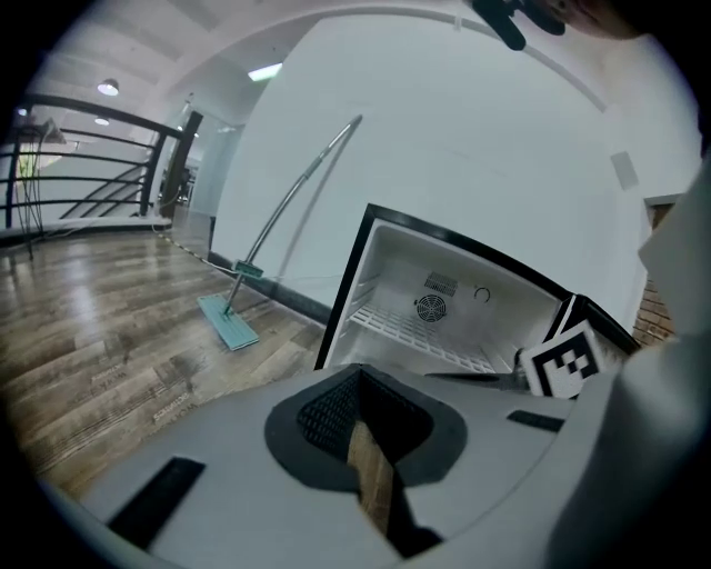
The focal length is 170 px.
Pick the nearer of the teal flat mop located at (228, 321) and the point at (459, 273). The point at (459, 273).
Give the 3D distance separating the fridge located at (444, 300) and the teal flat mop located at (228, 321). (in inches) 27.4 inches.
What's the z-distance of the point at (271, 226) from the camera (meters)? 0.517 meters.
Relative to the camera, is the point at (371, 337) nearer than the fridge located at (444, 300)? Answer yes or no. No.
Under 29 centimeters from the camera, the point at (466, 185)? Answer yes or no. No.
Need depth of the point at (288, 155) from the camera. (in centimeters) 63.3 centimeters.
